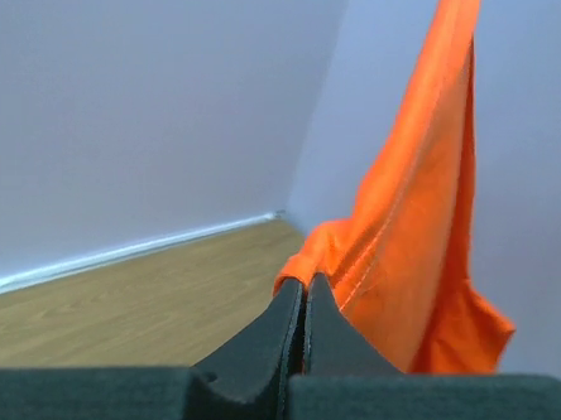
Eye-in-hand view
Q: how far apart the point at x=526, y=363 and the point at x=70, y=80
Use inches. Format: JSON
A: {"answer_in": 31.3}
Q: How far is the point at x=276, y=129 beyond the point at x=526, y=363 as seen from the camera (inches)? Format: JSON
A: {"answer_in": 5.0}
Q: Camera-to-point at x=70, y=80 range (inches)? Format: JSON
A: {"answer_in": 24.5}
